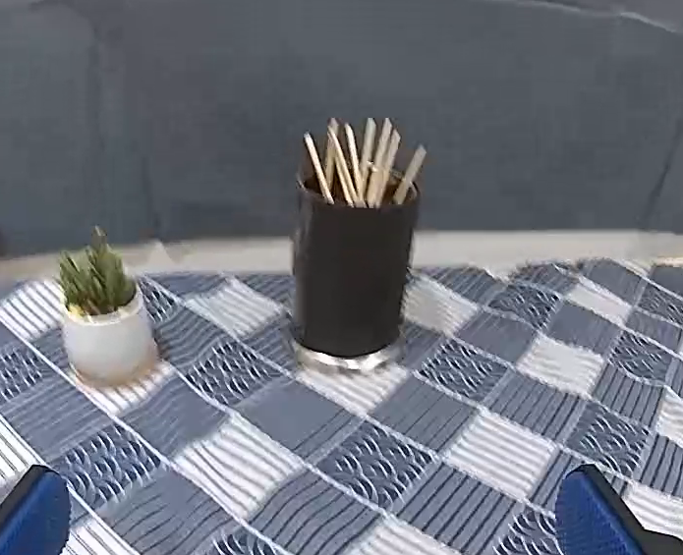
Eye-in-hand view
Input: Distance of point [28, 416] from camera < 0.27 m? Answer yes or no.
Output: No.
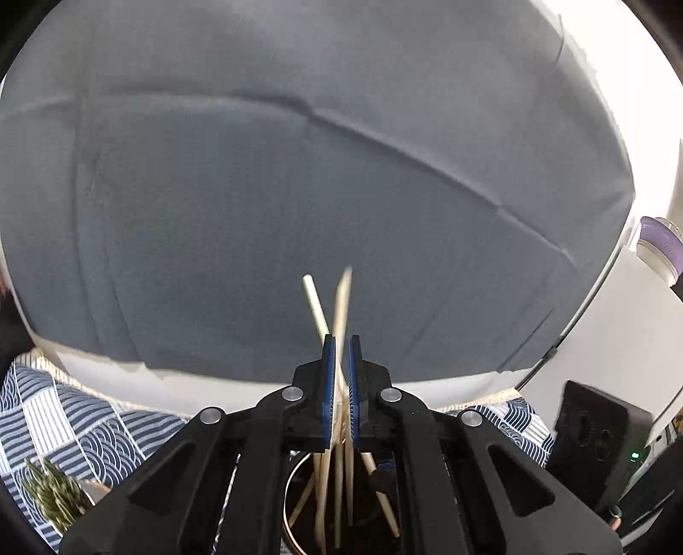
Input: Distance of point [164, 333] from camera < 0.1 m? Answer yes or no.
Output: No.
